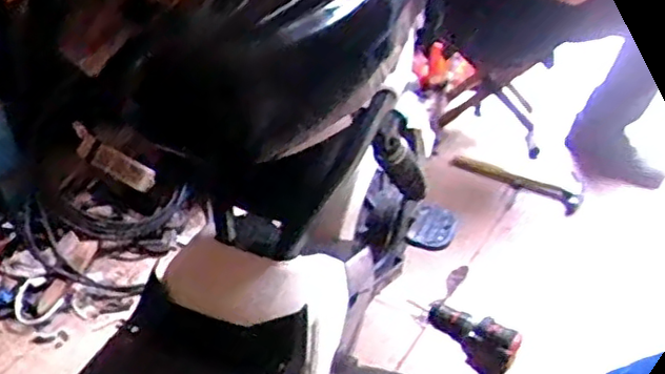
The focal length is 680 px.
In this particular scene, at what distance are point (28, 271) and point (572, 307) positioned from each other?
1.174 meters

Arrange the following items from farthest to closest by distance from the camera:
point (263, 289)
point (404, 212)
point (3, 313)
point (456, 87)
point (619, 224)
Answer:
point (456, 87) → point (619, 224) → point (3, 313) → point (404, 212) → point (263, 289)

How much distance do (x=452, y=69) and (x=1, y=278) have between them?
1.461 m

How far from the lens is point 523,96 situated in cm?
205.8

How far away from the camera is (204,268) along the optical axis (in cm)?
82.8

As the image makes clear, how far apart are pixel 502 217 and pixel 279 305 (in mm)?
981

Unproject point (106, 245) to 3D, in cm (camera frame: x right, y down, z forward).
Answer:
(-50.4, 13.0, 152.4)

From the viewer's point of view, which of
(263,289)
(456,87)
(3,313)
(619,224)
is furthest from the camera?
(456,87)

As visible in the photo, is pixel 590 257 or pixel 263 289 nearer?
pixel 263 289

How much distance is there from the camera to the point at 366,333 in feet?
4.456

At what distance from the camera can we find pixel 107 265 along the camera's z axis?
58.46 inches

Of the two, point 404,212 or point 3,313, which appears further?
point 3,313

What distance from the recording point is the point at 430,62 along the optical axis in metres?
2.173

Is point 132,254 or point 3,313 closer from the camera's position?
point 3,313

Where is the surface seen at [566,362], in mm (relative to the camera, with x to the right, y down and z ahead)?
(478, 360, 1394)

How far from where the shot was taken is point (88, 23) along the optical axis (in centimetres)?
146.5

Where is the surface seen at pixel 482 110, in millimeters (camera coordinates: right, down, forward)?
(438, -223, 1995)

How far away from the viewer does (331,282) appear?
2.801 feet

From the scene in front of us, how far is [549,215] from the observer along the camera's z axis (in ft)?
5.599

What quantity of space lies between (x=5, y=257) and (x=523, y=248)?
1150mm

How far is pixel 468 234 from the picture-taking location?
1.573 metres

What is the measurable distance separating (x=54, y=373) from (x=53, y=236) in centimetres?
34.2

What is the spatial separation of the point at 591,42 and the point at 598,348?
81.6cm
